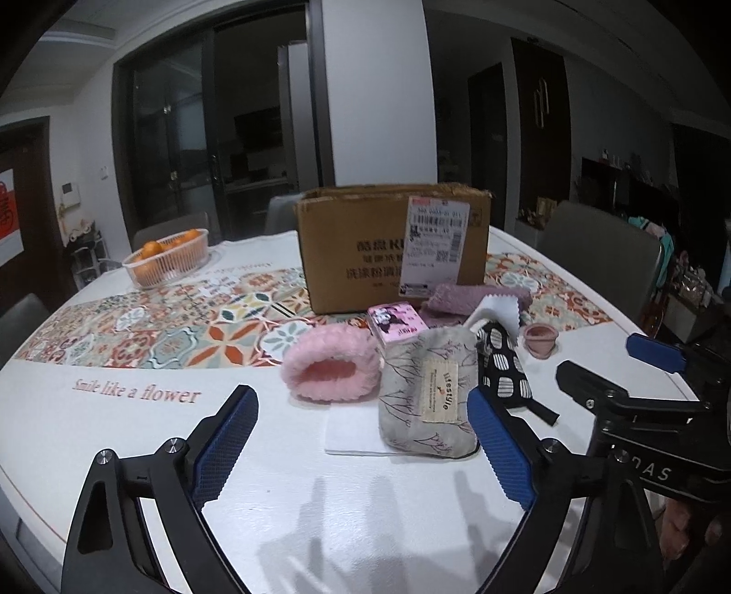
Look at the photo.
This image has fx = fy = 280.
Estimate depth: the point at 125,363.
The camera is 11.5 in from the point at 125,363.

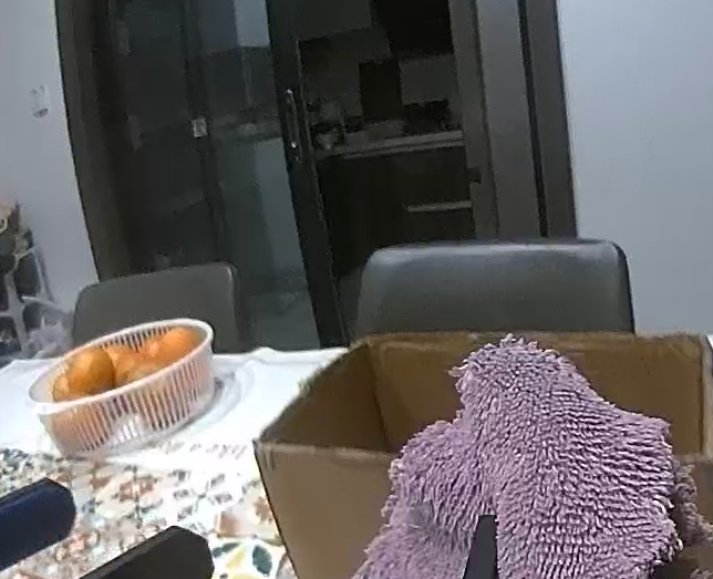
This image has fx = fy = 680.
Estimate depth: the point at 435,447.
The camera is 5.0 in from the point at 435,447.

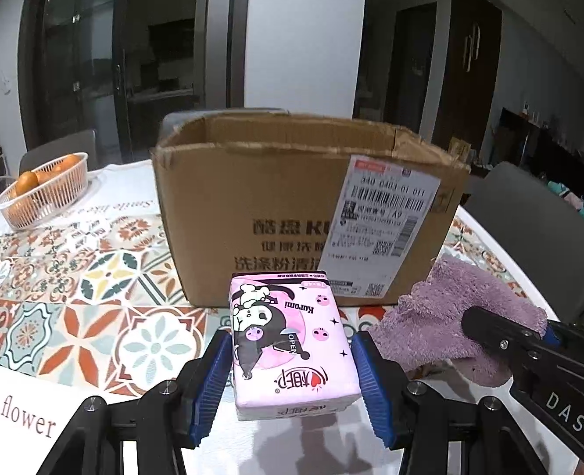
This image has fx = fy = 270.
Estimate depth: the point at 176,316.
The camera is 9.0 in from the point at 176,316.

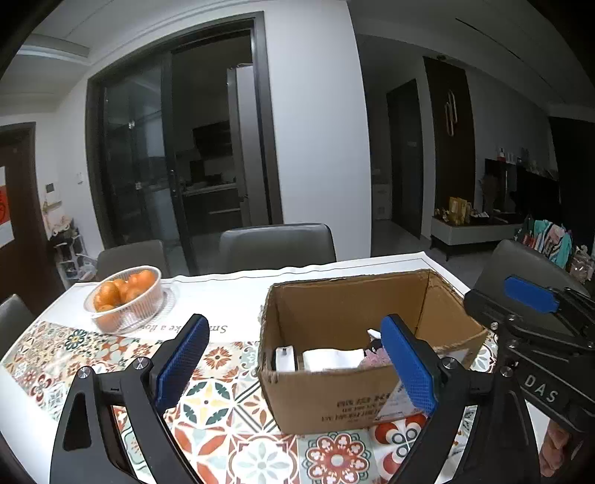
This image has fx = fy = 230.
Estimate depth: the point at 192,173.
The camera is 130.2 in from the point at 192,173.

